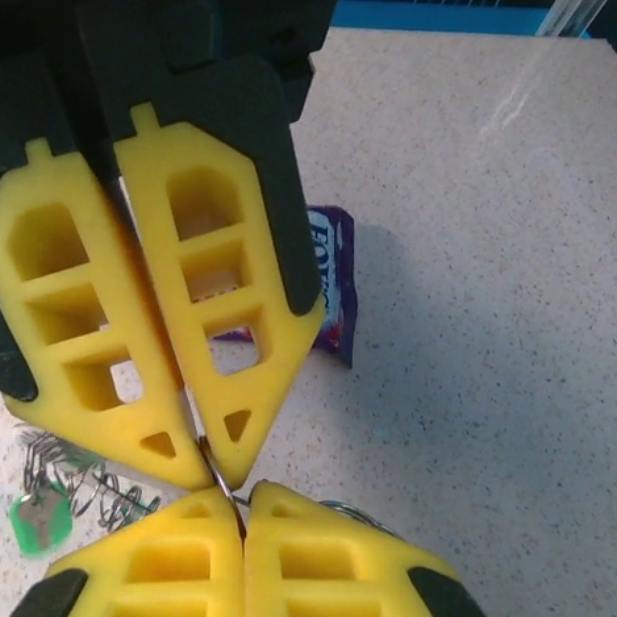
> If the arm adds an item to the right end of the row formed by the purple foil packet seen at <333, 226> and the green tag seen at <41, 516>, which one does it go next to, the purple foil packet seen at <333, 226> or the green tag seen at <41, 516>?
the purple foil packet
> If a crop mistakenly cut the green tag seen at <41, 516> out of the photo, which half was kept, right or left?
right
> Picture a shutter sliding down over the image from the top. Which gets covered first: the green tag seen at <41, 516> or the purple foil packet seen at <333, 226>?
the purple foil packet
